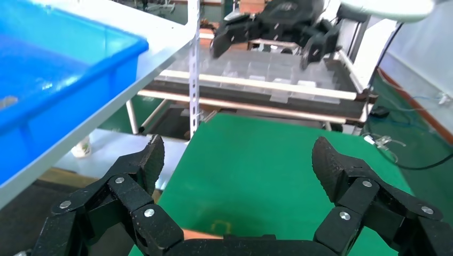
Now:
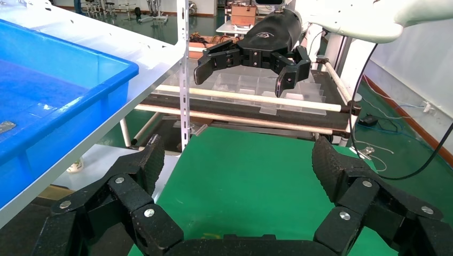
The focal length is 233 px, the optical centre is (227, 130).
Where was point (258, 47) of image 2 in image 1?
[279, 20]
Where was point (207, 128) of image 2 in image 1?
[216, 115]
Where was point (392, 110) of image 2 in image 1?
[405, 102]
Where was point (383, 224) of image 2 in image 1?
on the gripper
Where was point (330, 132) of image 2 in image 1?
[344, 121]
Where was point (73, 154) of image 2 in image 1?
[79, 132]
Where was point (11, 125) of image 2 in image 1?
[11, 101]
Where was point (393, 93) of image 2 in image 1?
[407, 84]
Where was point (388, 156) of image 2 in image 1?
[399, 148]
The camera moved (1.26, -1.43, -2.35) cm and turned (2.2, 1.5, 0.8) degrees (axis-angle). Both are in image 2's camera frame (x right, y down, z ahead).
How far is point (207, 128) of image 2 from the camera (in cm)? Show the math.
Match in image 1: (216, 115)
Lens distortion: small
With the camera's turn undone = (216, 115) rotated by (-2.2, -1.5, -0.8) degrees = (210, 124)
Parallax in y = 124 - 128 = -4 px, too small to triangulate
Depth ~ 82.1 cm
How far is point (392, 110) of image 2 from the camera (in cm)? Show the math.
Match in image 1: (405, 102)
Lens distortion: small
With the camera's turn undone = (405, 102) rotated by (-2.2, -1.5, -0.8) degrees = (395, 109)
Parallax in x = 395 - 392 = 3 px, too small to triangulate
Depth ~ 297.3 cm
